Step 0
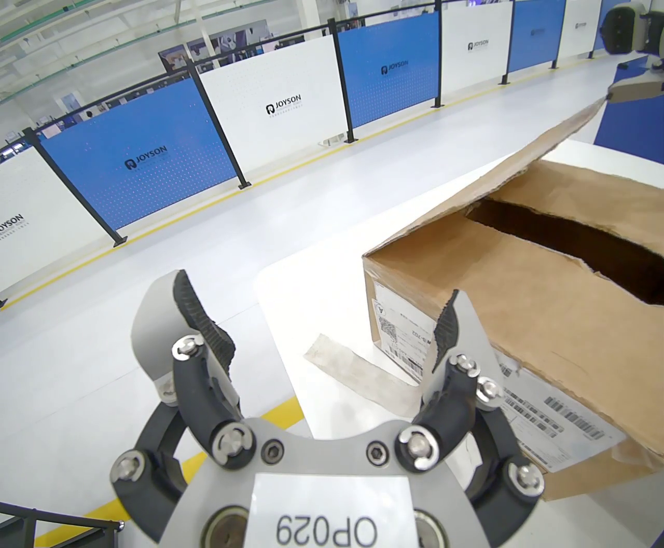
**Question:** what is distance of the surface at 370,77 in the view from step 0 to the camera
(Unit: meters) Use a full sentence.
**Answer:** The estimated depth of the surface at 370,77 in the view from step 0 from the camera is 2.64 metres.

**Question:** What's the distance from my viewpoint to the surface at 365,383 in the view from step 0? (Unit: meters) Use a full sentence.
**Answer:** The z-distance from the camera to the surface at 365,383 in the view from step 0 is 0.32 metres.

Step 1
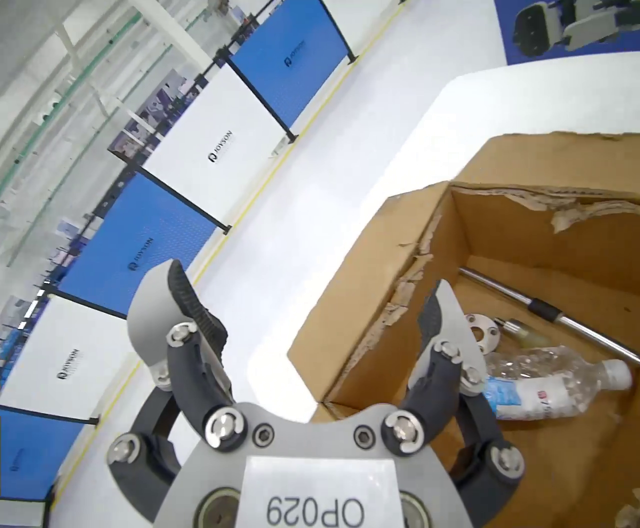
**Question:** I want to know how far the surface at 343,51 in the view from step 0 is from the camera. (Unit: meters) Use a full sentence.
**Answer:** The picture puts the surface at 343,51 in the view from step 0 at a depth of 2.41 metres.

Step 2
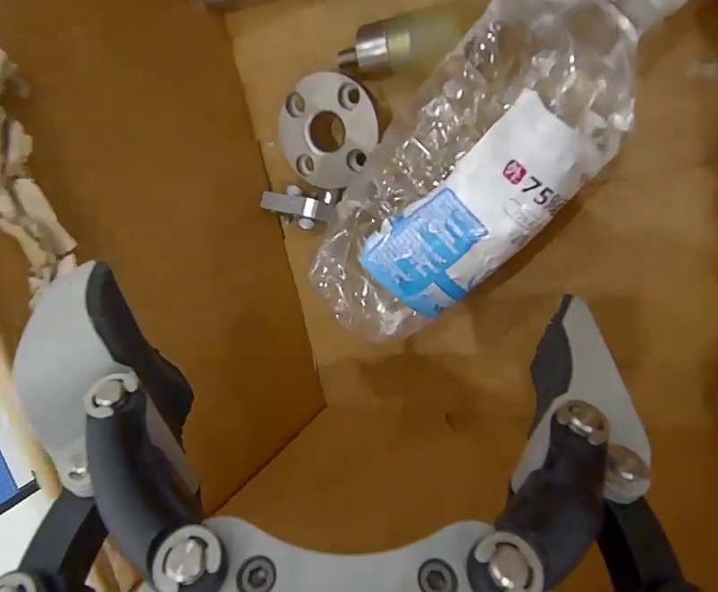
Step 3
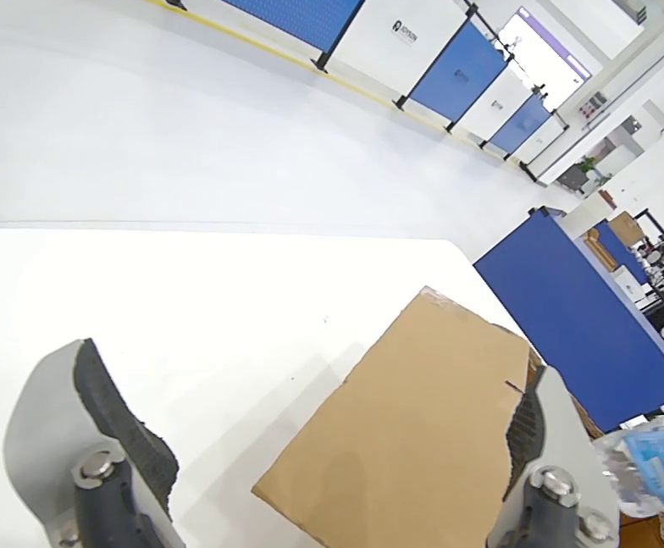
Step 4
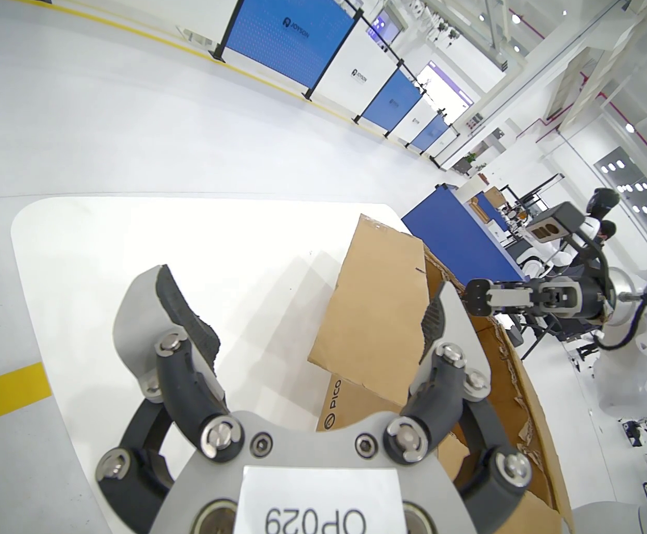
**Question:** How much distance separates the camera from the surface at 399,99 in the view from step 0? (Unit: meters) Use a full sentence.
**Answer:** The estimated depth of the surface at 399,99 in the view from step 0 from the camera is 2.91 metres.

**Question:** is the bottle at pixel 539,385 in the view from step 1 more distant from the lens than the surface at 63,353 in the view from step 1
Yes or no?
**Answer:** No.

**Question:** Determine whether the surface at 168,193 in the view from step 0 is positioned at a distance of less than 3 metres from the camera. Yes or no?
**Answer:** Yes.

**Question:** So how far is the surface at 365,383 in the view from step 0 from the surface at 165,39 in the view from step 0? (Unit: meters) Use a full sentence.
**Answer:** The direct distance between the surface at 365,383 in the view from step 0 and the surface at 165,39 in the view from step 0 works out to 8.51 metres.

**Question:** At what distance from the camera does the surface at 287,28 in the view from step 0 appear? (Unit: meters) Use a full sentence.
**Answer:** The surface at 287,28 in the view from step 0 is at a depth of 7.16 metres.

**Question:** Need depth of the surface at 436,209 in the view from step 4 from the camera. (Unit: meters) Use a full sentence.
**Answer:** Looking through the camera, the surface at 436,209 in the view from step 4 is about 1.17 metres away.

